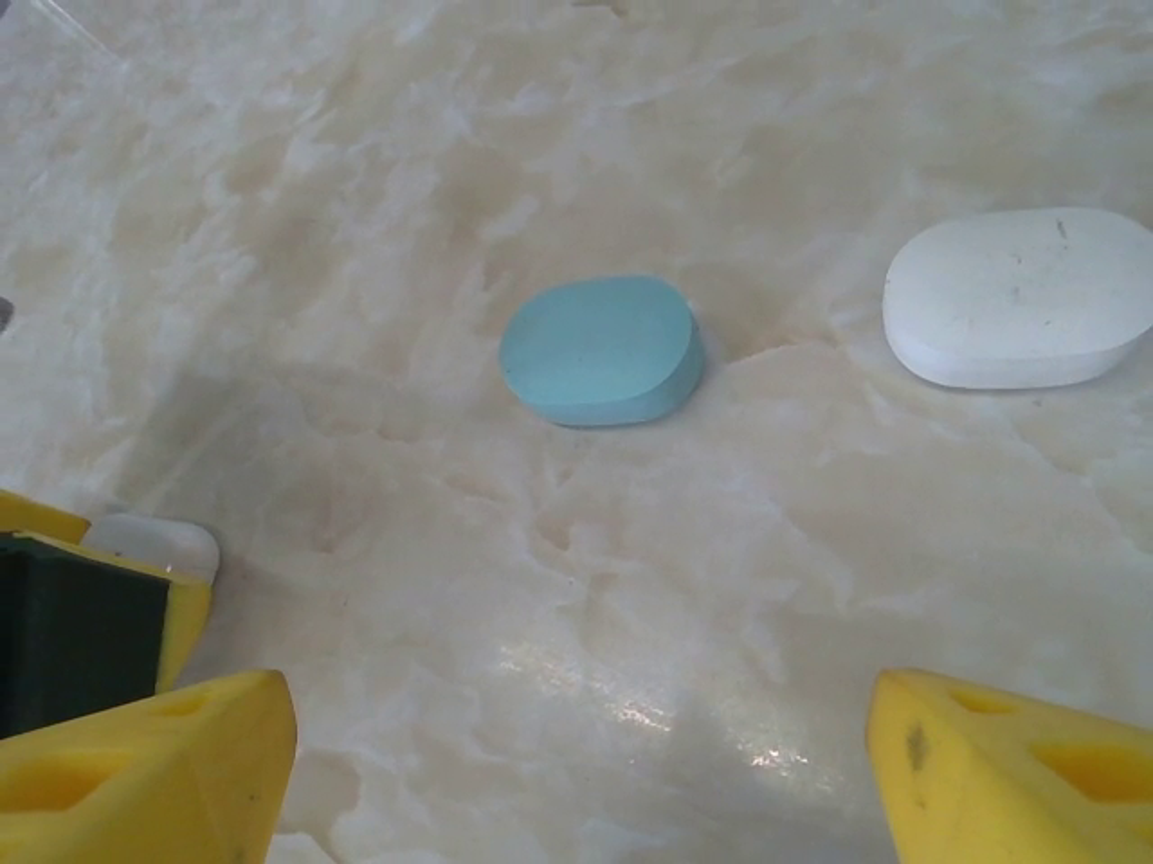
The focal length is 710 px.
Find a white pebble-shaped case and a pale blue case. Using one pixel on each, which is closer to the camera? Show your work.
White pebble-shaped case: at (1018, 297), depth ≈ 16.3 cm
Pale blue case: at (600, 350), depth ≈ 20.0 cm
Depths: 16.3 < 20.0
Answer: white pebble-shaped case
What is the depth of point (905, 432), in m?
0.187
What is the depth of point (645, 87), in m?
0.263
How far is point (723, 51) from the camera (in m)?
0.256
